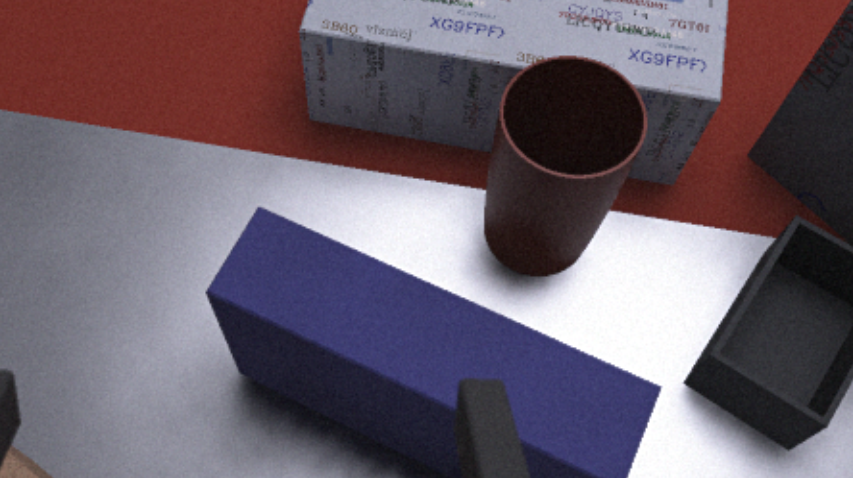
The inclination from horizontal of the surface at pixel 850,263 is 89 deg.
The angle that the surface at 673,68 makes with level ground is 0 deg.
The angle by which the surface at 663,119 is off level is 90 deg.
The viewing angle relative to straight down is 26 deg.
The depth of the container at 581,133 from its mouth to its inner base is 84 millimetres.
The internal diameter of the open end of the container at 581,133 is 46 millimetres.
